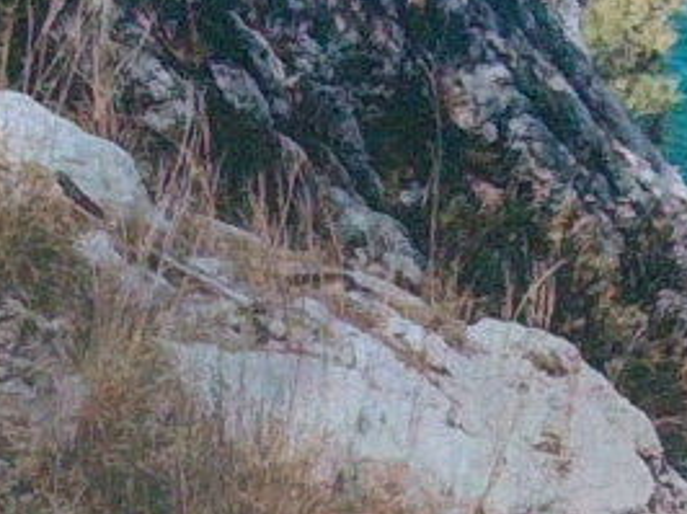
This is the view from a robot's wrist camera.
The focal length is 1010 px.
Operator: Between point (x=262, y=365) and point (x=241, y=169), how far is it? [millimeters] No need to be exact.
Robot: 22mm
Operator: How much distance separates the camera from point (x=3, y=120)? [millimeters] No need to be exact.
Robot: 105mm
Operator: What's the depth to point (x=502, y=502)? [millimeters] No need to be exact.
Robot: 121mm
